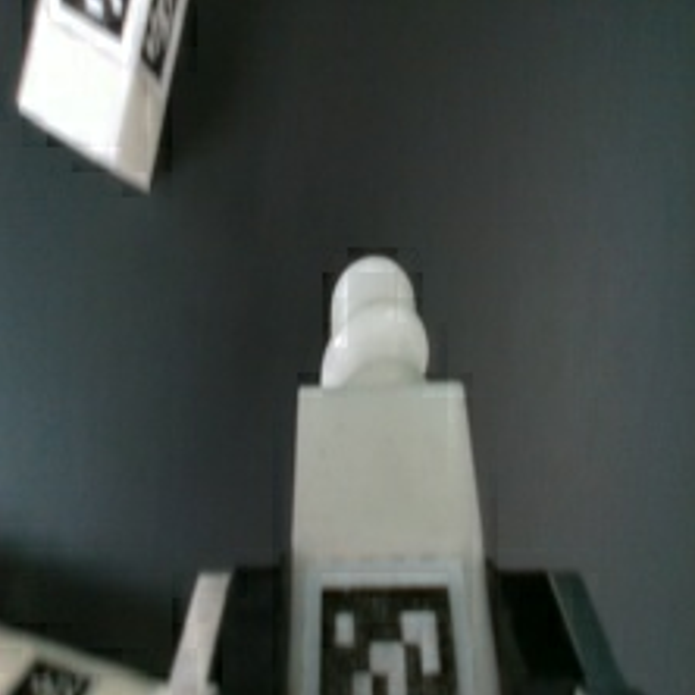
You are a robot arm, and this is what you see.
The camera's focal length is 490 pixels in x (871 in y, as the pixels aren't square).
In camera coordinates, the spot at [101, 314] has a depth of 7.1 in.
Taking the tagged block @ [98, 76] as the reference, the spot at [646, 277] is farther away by 1.6 in.
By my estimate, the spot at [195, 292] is 7.2 in from the camera.
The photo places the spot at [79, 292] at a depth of 7.1 in.
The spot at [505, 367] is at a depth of 7.4 in.
